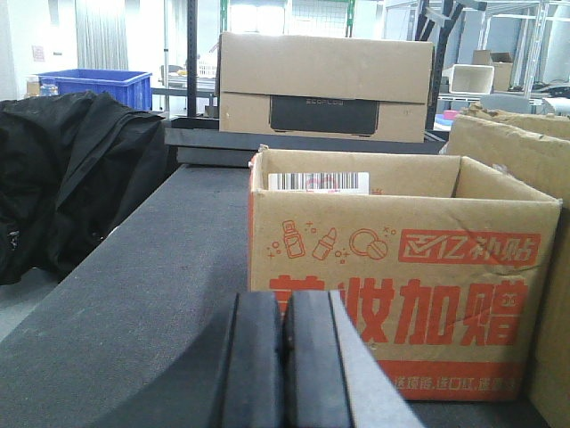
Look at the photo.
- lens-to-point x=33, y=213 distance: 43.7 in
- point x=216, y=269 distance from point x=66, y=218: 27.0 in
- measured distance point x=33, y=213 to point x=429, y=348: 42.1 in
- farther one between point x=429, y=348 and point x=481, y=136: Point x=481, y=136
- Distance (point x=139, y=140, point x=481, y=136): 34.3 in
